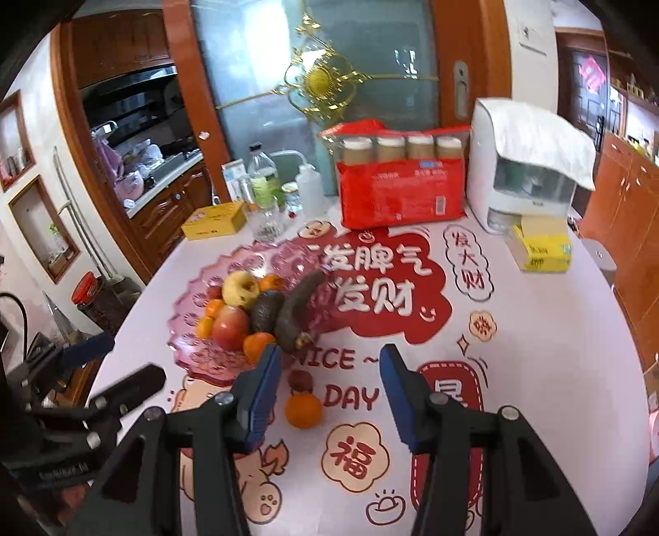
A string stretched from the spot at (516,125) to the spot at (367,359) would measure 487 mm.
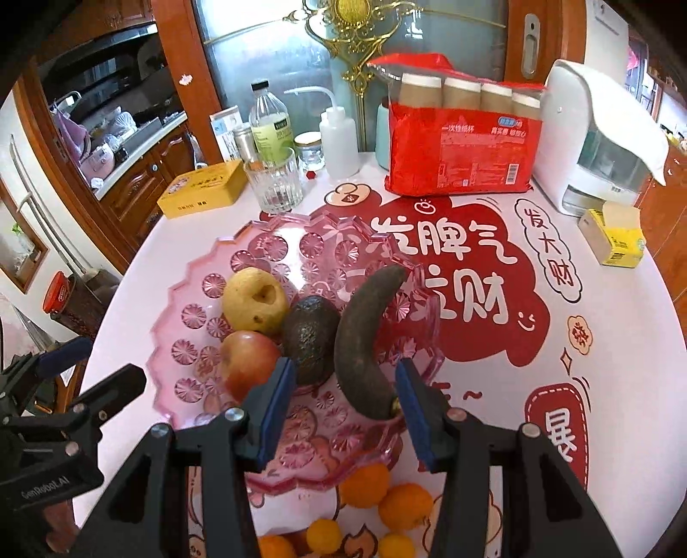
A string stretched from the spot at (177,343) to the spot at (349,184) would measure 359 mm.
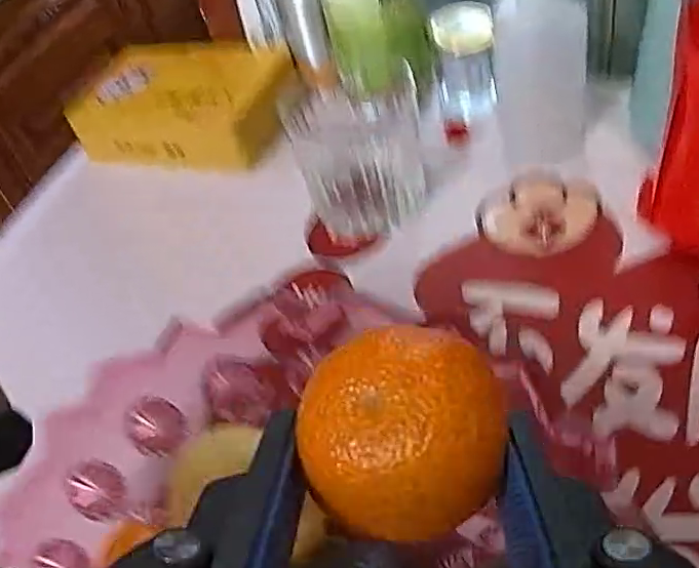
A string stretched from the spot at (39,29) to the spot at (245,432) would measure 1286 mm.
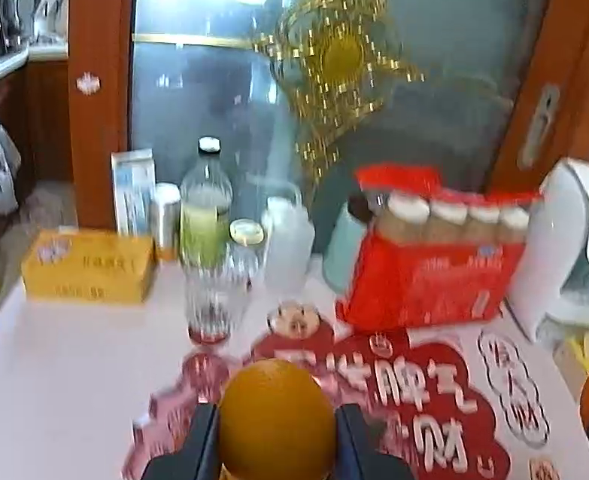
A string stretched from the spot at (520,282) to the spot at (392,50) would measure 424 mm.
